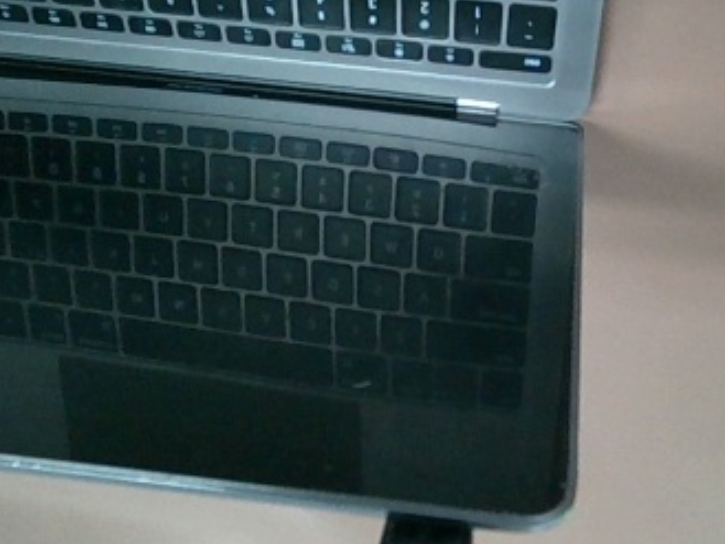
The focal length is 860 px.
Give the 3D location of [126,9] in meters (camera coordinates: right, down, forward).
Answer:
(-0.086, -0.097, 0.326)

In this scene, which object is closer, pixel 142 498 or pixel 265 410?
pixel 265 410

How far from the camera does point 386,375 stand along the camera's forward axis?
189mm

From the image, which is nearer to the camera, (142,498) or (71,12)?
(71,12)

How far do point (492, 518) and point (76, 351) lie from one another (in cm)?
10.1

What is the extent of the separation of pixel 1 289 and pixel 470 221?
0.12 meters

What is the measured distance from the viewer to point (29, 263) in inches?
9.14

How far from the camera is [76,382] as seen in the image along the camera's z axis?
19.0 cm

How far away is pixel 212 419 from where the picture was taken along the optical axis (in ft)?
0.58

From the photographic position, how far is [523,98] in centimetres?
31.1

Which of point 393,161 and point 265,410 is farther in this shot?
point 393,161

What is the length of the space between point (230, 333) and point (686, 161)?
20.1 cm

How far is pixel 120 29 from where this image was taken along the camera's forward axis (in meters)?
0.33

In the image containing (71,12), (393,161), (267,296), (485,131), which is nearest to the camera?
(267,296)

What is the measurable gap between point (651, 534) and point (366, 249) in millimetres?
309

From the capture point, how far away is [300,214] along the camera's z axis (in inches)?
9.98

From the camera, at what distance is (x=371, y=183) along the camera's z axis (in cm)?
27.1

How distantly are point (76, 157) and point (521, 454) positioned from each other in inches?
7.37

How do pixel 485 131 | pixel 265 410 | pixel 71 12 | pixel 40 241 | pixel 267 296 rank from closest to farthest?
pixel 265 410
pixel 267 296
pixel 40 241
pixel 485 131
pixel 71 12

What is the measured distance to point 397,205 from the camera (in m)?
0.26

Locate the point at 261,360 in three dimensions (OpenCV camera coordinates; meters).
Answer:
(-0.022, 0.019, 0.195)

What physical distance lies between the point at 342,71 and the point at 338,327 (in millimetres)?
145

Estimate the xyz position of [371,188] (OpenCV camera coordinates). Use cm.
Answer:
(0.3, -2.6, 26.9)
